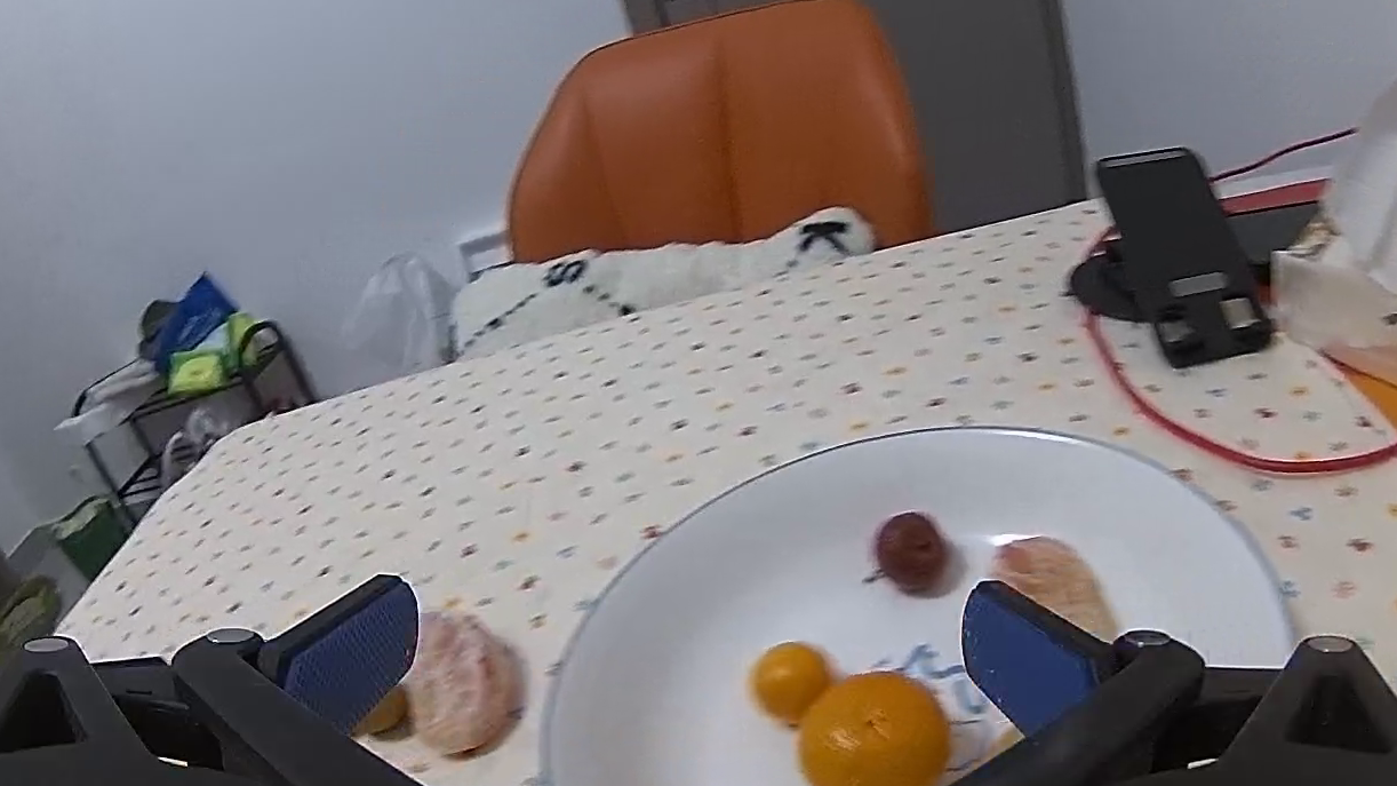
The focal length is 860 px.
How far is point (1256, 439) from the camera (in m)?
0.285
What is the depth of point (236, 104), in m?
1.671
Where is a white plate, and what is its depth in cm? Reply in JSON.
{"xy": [638, 655], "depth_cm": 25.9}
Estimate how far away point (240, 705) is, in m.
0.070
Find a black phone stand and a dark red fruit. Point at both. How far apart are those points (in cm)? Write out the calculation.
Black phone stand: pixel (1181, 264), depth ~ 35.9 cm
Dark red fruit: pixel (912, 552), depth ~ 26.6 cm
Gap in the image plane ~ 19.9 cm
Depth gap = 35.9 - 26.6 = 9.3 cm
Straight-line distance = sqrt(gap in the image plane**2 + depth gap**2) = sqrt(19.9**2 + 9.3**2) = 22.0 cm
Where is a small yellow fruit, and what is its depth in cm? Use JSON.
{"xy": [788, 682], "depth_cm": 22.8}
